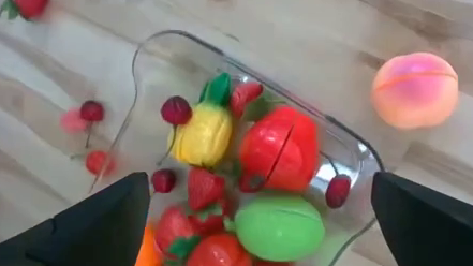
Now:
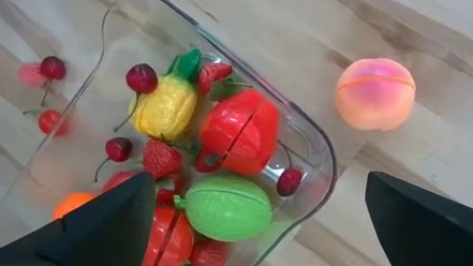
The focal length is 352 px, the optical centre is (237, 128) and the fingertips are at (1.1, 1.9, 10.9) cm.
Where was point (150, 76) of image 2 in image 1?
[184, 108]
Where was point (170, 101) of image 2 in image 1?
[206, 128]
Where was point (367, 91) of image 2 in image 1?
[405, 90]
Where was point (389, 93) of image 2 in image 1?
[429, 88]
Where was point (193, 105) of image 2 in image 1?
[229, 129]
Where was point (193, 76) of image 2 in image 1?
[225, 100]
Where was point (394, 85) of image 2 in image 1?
[433, 79]
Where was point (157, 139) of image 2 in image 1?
[198, 168]
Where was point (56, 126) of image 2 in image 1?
[103, 166]
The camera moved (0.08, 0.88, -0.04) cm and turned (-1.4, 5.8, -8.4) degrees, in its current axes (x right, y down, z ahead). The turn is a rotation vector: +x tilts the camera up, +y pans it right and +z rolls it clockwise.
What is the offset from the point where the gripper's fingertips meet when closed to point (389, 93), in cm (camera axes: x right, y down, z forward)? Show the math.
In image 1: (429, 88)
Lens distortion: small
Corrected for the turn = (429, 88) rotated by (1.4, -5.8, 8.4) degrees = (390, 106)
Disparity in y = 106 - 93 = 13 px
Pixels from centre = 106 - 128 = -22 px
Depth = (focal length * move down - pixels from centre * move ahead) / disparity = (352 * 0.88 - (-22) * (-0.04)) / 13 = (309.76 - 0.88) / 13 = 308.88 / 13 = 23.8 cm
Right of the camera = (x - centre x) * depth / focal length = (389 - 237) * 23.8 / 352 = 10.3 cm
Down from the camera = (y - centre y) * depth / focal length = (93 - 128) * 23.8 / 352 = -2.4 cm
Offset = (right, down, depth) - fingertips = (10.3, -2.4, 23.8) - (1.1, 1.9, 10.9) = (9.2, -4.3, 12.9) cm
Would the fingertips close on that exact spot? no
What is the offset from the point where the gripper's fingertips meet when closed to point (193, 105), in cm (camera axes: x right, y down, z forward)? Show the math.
In image 1: (229, 129)
Lens distortion: small, but the parallax is too slight for a reliable depth
Depth ≈ 28.3 cm
Right of the camera = (x - centre x) * depth / focal length = (193 - 237) * 28.3 / 352 = -3.5 cm
Down from the camera = (y - centre y) * depth / focal length = (105 - 128) * 28.3 / 352 = -1.8 cm
Offset = (right, down, depth) - fingertips = (-3.5, -1.8, 28.3) - (1.1, 1.9, 10.9) = (-4.6, -3.7, 17.4) cm
Would the fingertips close on that exact spot? no
